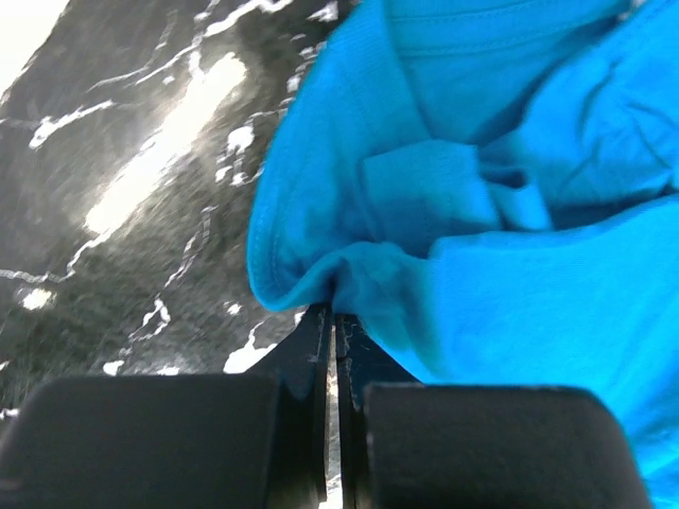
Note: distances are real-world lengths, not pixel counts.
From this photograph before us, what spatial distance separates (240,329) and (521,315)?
10.1 centimetres

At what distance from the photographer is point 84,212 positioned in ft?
0.43

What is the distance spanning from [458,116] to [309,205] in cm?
5.2

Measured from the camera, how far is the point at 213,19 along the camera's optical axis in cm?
11.0

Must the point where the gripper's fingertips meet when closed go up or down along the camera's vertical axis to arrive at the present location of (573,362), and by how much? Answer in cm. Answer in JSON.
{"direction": "down", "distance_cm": 2.0}

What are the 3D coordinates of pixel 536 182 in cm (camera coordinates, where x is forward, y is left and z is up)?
(12.6, -6.0, 2.3)

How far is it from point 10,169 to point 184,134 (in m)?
0.05

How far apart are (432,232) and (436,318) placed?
0.03m

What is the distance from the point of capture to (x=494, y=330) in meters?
0.14

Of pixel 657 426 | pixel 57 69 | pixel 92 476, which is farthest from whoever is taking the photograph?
pixel 657 426

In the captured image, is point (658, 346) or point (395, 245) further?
point (658, 346)

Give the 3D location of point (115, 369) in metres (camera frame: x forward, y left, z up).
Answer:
(0.159, 0.088, -0.043)

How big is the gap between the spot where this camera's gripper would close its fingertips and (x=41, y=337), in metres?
0.11

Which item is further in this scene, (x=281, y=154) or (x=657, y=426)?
(x=657, y=426)

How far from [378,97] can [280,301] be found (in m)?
0.07

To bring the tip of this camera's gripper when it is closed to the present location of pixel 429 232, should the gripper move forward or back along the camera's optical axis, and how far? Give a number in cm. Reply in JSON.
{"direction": "back", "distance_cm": 2.3}

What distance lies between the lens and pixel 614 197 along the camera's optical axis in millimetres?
131

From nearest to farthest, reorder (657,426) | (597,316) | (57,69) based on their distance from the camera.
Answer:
(57,69), (597,316), (657,426)

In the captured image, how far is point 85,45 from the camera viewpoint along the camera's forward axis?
0.11 m

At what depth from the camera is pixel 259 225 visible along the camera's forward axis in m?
0.12

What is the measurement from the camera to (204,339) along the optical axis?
15.6 centimetres

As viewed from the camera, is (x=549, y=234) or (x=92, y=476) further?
(x=549, y=234)

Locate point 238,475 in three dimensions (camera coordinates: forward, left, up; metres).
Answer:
(0.029, 0.007, -0.016)

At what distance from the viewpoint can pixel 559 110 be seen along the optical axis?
12.2 centimetres

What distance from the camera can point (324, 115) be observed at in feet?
0.38

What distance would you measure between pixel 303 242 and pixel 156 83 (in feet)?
0.20

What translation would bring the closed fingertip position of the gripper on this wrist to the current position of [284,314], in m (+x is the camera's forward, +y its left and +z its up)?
(0.004, 0.019, -0.001)
